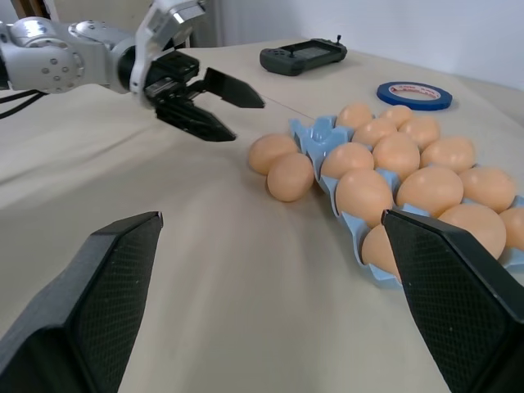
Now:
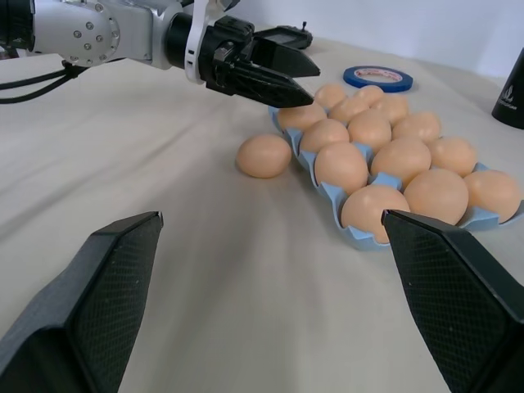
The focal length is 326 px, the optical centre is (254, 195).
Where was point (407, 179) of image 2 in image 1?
[436, 213]
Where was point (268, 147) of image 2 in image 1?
[288, 170]
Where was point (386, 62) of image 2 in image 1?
[424, 78]
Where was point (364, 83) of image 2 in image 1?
[398, 101]
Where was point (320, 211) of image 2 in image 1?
[340, 240]
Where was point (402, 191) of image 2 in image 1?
hidden
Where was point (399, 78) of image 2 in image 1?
[438, 95]
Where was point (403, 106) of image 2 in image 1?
[436, 129]
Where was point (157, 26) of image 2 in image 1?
moved
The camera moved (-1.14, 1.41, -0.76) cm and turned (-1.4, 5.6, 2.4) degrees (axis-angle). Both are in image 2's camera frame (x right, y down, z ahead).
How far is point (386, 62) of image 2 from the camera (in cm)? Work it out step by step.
Same point in image 1: (424, 78)
Lens distortion: small
With the camera's turn undone = (424, 78) rotated by (1.4, -5.6, -2.4) degrees = (382, 68)
Disparity in y = 68 - 62 = 6 px, too small to triangulate
Depth ~ 65.0 cm
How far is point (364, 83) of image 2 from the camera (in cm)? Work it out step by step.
Same point in image 1: (398, 101)
Lens distortion: small
With the camera's turn undone = (398, 101) rotated by (1.4, -5.6, -2.4) degrees = (358, 91)
Disparity in y = 91 - 83 = 8 px, too small to triangulate
Depth ~ 51.8 cm
